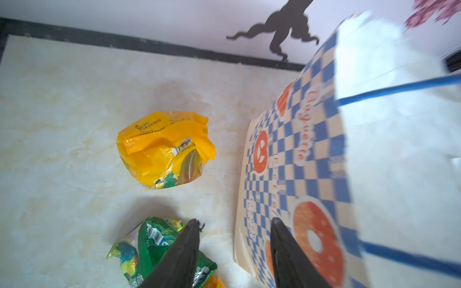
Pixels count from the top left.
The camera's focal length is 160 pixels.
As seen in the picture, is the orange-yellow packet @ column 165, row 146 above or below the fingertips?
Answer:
above
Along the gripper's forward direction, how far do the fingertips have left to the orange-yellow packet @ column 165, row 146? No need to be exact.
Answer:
about 4 inches
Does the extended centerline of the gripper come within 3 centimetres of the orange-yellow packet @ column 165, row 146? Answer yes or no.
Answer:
no
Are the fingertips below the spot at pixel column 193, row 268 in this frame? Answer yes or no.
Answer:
no
